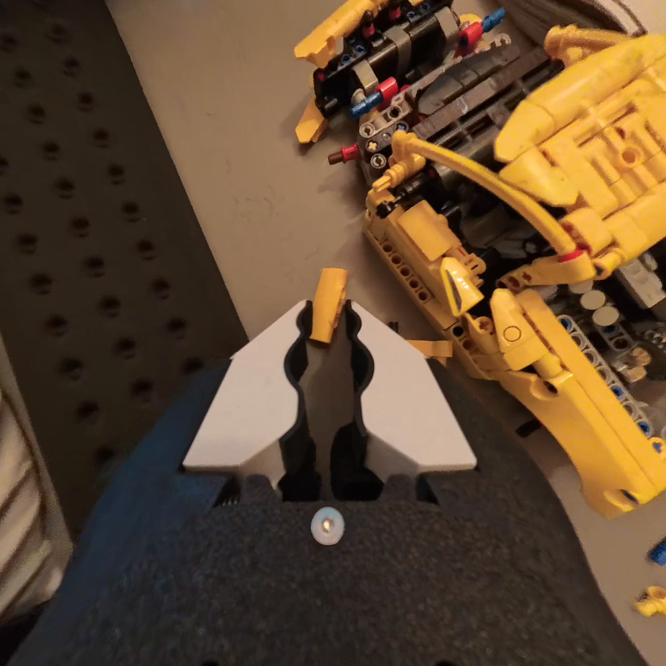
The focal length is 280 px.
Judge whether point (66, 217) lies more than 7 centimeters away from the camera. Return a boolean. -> true
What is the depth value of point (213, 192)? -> 16.1 centimeters
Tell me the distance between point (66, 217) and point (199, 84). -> 10.9 centimeters
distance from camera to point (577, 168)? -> 8.9 centimeters
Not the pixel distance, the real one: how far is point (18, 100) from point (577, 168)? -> 25.0 centimeters
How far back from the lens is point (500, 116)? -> 11.7 centimeters
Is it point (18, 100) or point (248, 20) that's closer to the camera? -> point (18, 100)
